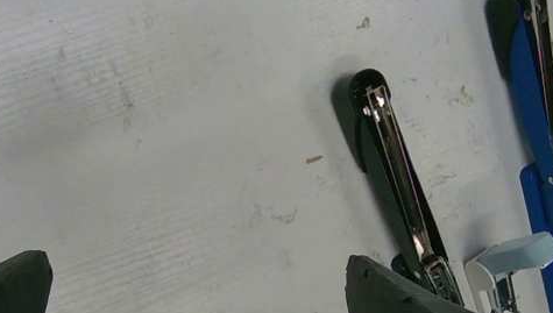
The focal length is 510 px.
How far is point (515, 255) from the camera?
1.151 ft

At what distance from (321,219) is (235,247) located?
63 millimetres

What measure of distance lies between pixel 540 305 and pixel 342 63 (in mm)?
280

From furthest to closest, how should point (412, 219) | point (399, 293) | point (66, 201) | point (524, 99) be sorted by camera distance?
point (524, 99), point (412, 219), point (66, 201), point (399, 293)

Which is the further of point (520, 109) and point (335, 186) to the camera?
point (520, 109)

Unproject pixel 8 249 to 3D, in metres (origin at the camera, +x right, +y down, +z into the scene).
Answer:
(-0.149, 0.051, 0.261)

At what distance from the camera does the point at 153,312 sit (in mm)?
300

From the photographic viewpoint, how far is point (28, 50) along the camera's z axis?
258mm

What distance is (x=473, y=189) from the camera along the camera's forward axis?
0.397 meters

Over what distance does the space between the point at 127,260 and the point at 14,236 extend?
0.066 meters

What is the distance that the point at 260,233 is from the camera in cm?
32.6

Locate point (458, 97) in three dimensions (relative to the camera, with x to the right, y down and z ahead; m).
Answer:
(0.127, -0.041, 0.382)

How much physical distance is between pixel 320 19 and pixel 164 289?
0.194 meters

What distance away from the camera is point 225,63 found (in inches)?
12.01

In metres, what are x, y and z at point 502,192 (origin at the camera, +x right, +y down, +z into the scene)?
(0.172, 0.029, 0.410)

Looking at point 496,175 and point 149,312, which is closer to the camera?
point 149,312

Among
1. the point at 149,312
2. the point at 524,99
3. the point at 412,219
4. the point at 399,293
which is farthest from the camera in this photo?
the point at 524,99

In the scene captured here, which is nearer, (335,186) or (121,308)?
(121,308)

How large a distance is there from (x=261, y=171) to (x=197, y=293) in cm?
8.8

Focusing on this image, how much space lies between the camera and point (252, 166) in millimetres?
319

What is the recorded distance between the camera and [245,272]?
12.75 inches

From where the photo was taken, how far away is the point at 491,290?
0.395 metres

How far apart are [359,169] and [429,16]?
113 millimetres
